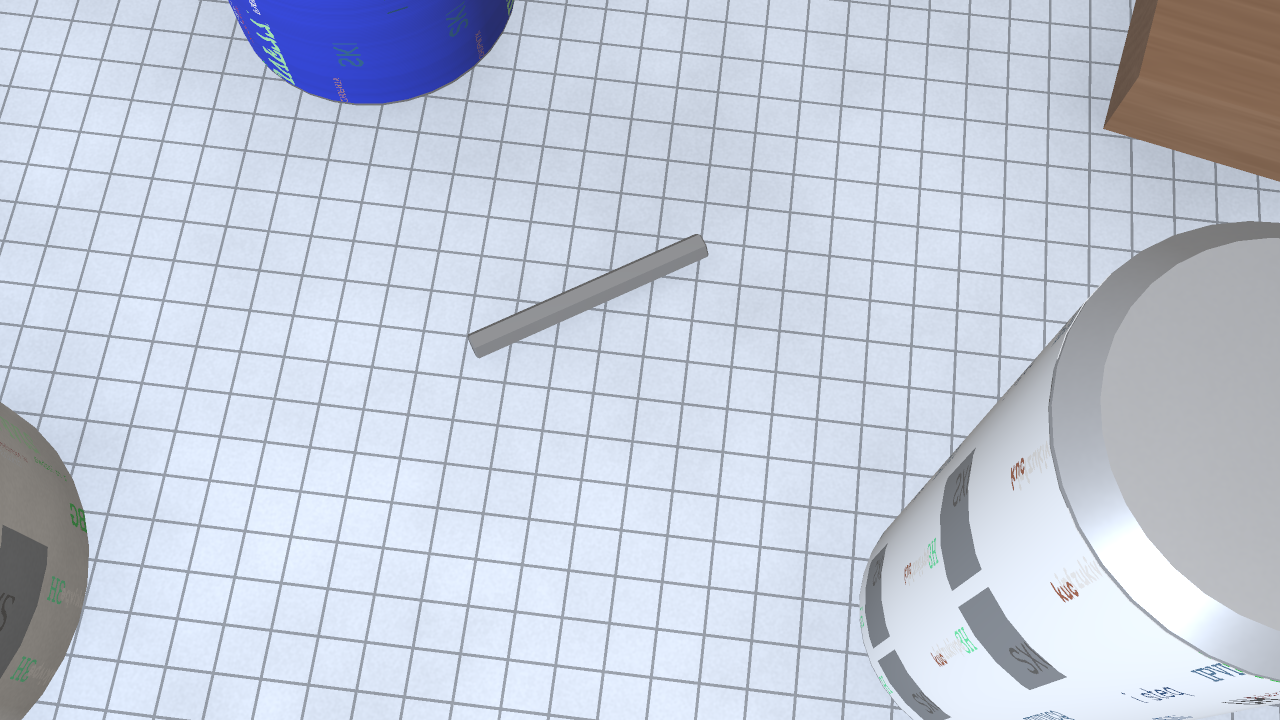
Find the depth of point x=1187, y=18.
11.4 inches
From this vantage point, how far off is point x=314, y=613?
10.5 inches
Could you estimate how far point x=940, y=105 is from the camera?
12.1 inches
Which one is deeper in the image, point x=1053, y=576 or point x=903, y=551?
Point x=903, y=551
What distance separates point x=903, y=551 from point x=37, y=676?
6.4 inches
